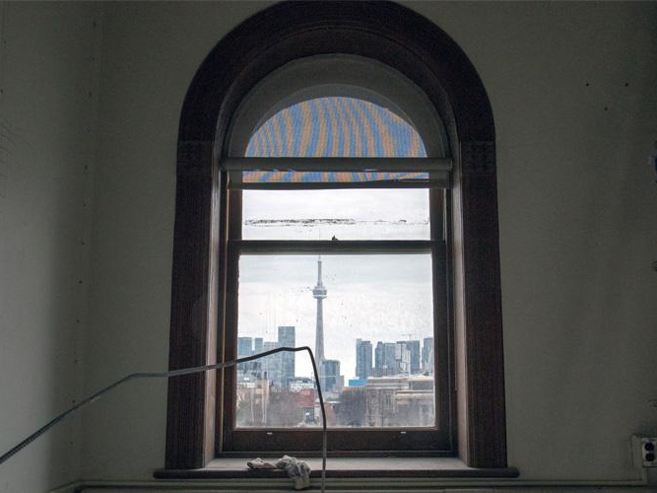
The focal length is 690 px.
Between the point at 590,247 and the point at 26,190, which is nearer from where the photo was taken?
the point at 26,190

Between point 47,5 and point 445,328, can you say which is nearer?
point 47,5

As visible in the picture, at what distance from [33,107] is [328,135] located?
3.84 ft

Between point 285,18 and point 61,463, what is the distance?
1.85m

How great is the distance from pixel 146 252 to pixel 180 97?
0.63 meters

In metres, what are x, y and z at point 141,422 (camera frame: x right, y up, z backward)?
(-0.68, -0.64, -2.52)

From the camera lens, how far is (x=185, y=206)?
104 inches

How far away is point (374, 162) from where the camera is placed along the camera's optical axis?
9.21 ft

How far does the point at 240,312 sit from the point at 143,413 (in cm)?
55

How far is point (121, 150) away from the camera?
2686 millimetres

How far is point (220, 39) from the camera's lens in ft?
9.02

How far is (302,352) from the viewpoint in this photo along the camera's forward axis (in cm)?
278

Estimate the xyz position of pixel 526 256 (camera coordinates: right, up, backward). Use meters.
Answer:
(0.74, -0.04, -2.60)

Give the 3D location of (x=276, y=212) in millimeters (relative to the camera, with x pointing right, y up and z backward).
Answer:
(-215, 140, -2861)

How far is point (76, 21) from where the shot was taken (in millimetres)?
2523

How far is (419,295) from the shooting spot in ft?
9.22

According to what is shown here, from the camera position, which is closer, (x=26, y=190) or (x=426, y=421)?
(x=26, y=190)

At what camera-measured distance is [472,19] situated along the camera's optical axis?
275 centimetres

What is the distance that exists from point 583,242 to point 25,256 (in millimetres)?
1951

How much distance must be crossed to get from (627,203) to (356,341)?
1.16m

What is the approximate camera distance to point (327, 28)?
276 cm
